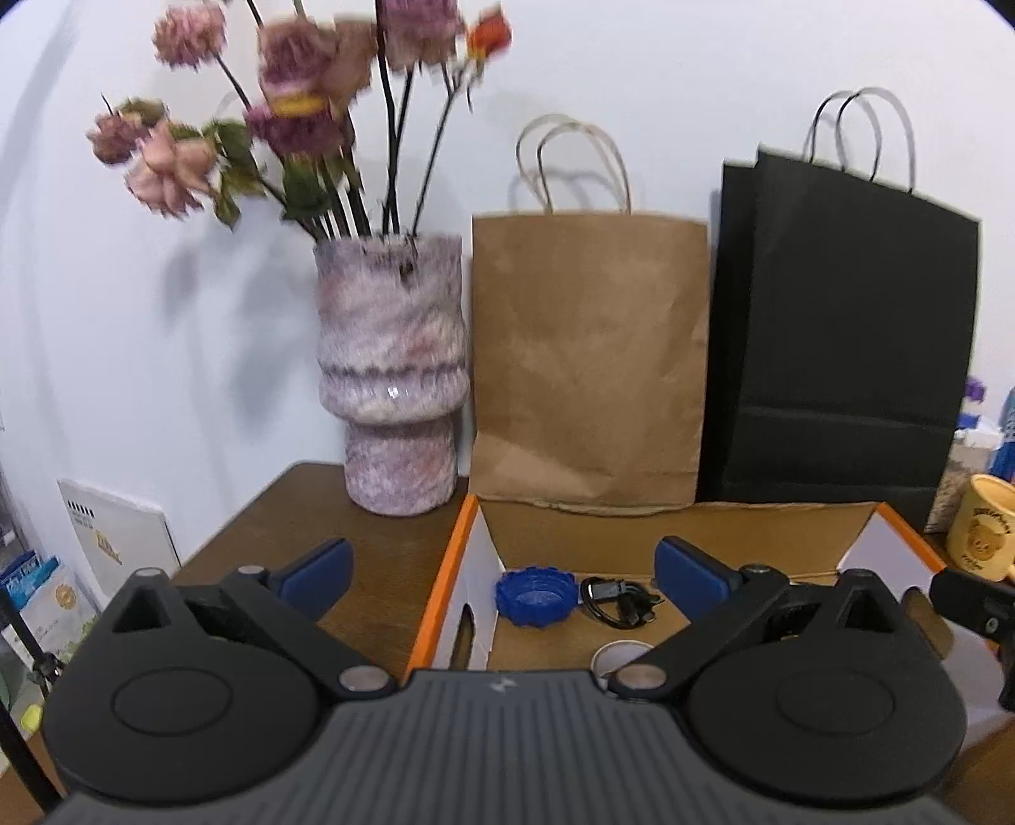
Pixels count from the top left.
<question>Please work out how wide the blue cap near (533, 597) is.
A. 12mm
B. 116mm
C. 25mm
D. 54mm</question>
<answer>D</answer>
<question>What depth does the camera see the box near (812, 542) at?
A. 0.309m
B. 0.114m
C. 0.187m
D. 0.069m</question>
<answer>A</answer>
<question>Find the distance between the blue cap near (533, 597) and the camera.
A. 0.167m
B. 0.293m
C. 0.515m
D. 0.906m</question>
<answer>B</answer>
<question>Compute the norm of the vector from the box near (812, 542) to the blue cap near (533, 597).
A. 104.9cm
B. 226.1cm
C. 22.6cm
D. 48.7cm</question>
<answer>C</answer>
